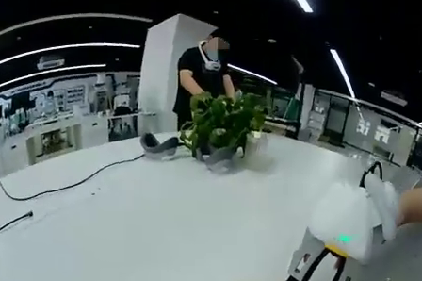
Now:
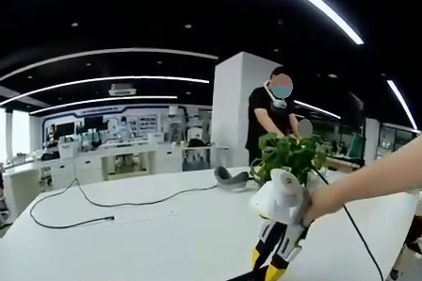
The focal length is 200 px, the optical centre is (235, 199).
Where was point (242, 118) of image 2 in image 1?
[172, 82]
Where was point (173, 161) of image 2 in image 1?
[99, 133]
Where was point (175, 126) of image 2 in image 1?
[101, 95]
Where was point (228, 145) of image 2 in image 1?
[156, 111]
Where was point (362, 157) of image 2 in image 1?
[298, 120]
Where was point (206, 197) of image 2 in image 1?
[133, 169]
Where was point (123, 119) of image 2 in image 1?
[50, 93]
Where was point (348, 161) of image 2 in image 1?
[283, 124]
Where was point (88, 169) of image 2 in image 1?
[13, 155]
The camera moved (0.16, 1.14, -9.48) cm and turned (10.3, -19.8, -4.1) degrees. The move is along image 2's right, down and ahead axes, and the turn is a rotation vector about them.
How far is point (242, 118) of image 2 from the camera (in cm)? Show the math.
Match in image 1: (172, 82)
Lens distortion: too large to triangulate
Estimated depth ≈ 302.4 cm
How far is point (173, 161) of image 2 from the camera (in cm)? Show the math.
Match in image 1: (99, 133)
Lens distortion: too large to triangulate
Estimated depth ≈ 269.0 cm
